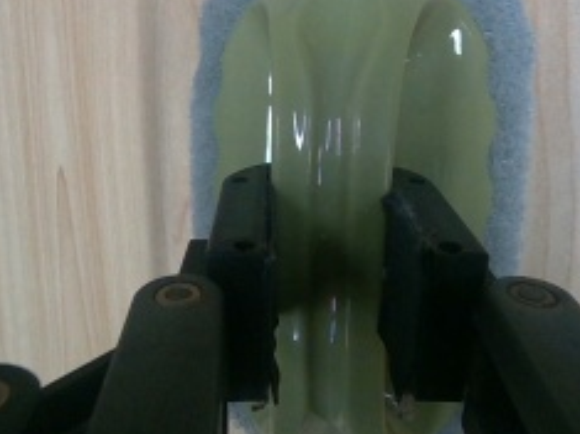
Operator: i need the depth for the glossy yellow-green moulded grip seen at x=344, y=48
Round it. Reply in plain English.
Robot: From the viewpoint of this photo, the glossy yellow-green moulded grip seen at x=344, y=48 is 9 centimeters away.
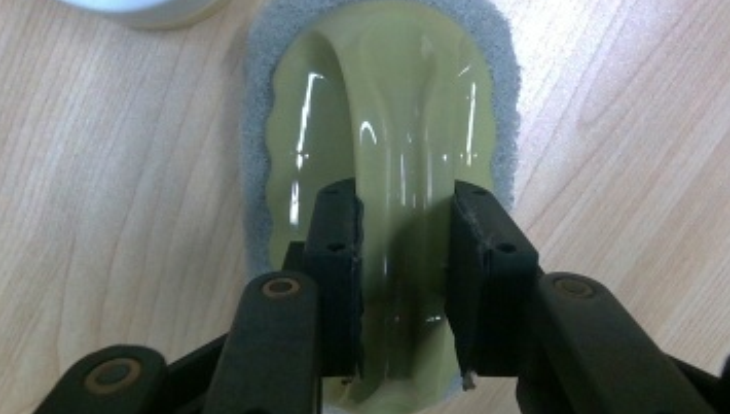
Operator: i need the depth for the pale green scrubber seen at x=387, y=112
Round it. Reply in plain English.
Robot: From the viewpoint of this photo, the pale green scrubber seen at x=387, y=112 is 9 centimeters away.
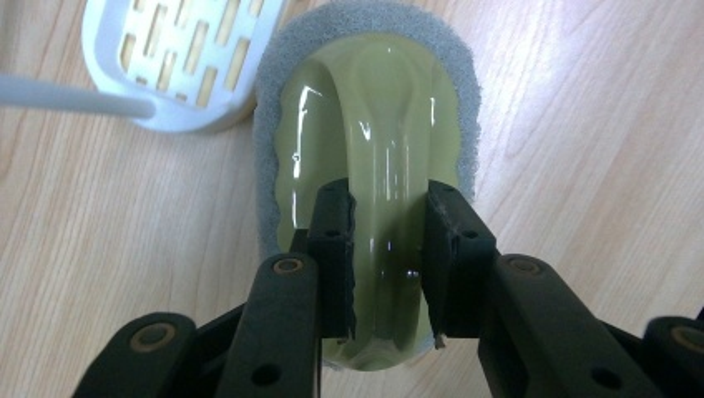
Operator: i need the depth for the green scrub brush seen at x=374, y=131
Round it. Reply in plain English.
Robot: From the viewpoint of this photo, the green scrub brush seen at x=374, y=131 is 9 centimeters away.
